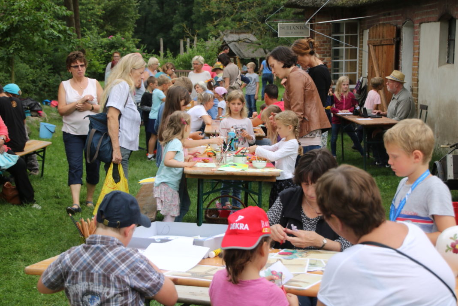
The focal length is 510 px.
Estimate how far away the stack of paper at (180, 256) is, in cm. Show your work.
Edge pixels: (142, 252), (208, 252)
True span ≈ 37.8 cm
Apparent span = 208 - 142 = 66 px
Distance = focal length · true span / apparent span = 510 · 37.8 / 66 = 292.1 cm
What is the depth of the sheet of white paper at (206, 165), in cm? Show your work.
Edge pixels: (195, 164), (216, 165)
True span ≈ 21.5 cm
Apparent span = √((216 - 195)² + (165 - 164)²) = 21 px
Distance = focal length · true span / apparent span = 510 · 21.5 / 21 = 522.1 cm
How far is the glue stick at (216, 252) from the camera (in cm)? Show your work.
Edge pixels: (208, 256), (222, 250)
True span ≈ 8.8 cm
Apparent span = √((222 - 208)² + (256 - 250)²) = 15 px
Distance = focal length · true span / apparent span = 510 · 8.8 / 15 = 299.2 cm
